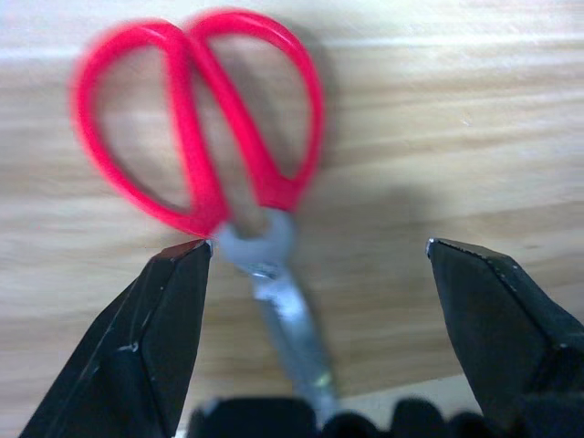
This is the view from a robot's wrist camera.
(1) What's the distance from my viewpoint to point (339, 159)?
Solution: It's roughly 5.4 inches from the lens.
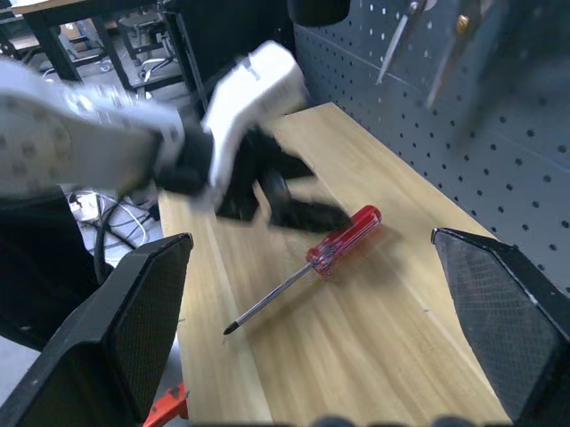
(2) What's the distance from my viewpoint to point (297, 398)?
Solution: It's roughly 9.5 inches from the lens.
